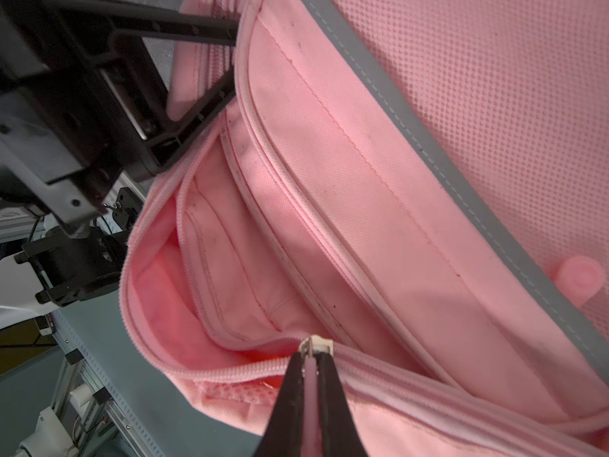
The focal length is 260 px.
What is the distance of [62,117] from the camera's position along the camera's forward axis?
97mm

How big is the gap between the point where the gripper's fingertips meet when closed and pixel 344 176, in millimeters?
73

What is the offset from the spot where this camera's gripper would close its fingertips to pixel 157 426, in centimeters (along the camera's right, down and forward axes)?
(-32.7, 35.7, 48.2)

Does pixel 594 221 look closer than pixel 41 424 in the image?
Yes

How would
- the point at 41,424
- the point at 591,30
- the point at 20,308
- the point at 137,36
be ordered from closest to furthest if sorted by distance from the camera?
the point at 591,30, the point at 137,36, the point at 20,308, the point at 41,424

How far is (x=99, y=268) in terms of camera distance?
33.3 cm

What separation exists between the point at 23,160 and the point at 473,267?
17.7 centimetres

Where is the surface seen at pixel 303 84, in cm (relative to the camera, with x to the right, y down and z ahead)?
(-0.1, -5.8, 10.9)

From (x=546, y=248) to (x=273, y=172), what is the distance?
11.5cm

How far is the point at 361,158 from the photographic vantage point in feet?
0.353

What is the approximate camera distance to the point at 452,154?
98mm

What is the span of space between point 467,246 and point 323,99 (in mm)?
81

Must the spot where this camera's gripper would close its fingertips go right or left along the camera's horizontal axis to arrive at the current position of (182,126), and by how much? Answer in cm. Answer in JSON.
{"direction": "left", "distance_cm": 5.9}

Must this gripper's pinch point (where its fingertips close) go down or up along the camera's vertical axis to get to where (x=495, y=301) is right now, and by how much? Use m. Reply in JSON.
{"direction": "up", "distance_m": 0.021}

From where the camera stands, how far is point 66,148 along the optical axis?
0.097m

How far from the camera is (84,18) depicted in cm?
9.6

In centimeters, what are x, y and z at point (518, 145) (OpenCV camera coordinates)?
(8.0, -2.9, 9.4)

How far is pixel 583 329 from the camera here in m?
0.099

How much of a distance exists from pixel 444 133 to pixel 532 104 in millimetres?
31

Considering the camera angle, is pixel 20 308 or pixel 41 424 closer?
pixel 20 308

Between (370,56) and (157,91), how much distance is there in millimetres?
96

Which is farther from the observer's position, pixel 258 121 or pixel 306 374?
pixel 258 121

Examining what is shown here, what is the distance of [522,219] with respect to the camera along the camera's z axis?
9.8 centimetres

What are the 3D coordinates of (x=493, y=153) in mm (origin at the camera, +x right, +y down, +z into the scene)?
(71, -27, 96)

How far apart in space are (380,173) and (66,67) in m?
0.125

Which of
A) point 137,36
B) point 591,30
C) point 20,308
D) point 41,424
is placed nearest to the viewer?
point 591,30

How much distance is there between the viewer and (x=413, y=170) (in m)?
0.100
